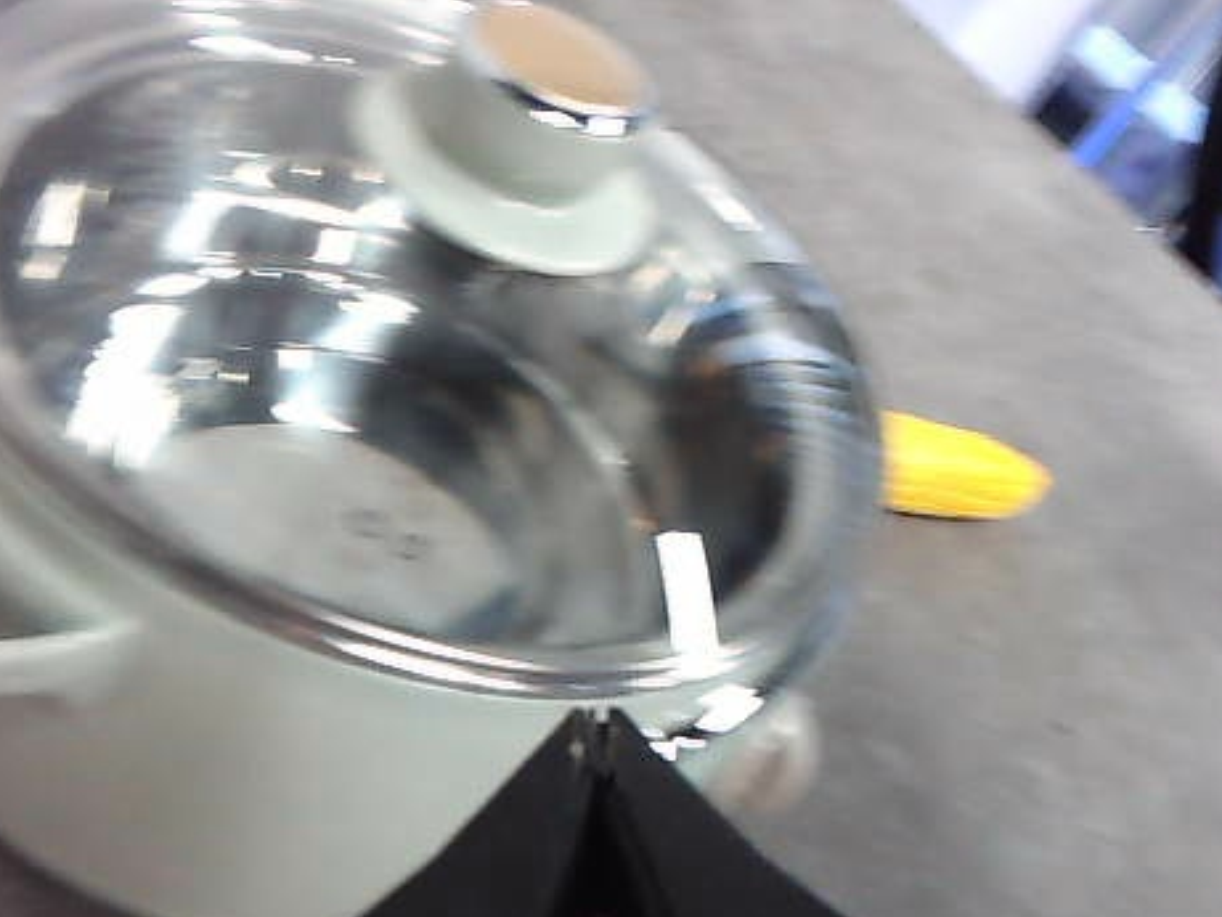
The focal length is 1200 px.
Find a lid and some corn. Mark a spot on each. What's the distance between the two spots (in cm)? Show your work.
Lid: at (361, 322), depth ≈ 38.2 cm
Corn: at (955, 467), depth ≈ 53.5 cm
Offset in the image plane ≈ 23.8 cm
Depth offset = 53.5 - 38.2 = 15.3 cm
Distance = √(offset in the image plane² + depth offset²) = √(23.8² + 15.3²) = 28.3 cm
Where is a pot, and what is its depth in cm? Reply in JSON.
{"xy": [178, 775], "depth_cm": 23.3}
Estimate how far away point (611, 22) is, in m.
0.77
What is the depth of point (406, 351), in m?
0.39
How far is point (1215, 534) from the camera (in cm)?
65.9
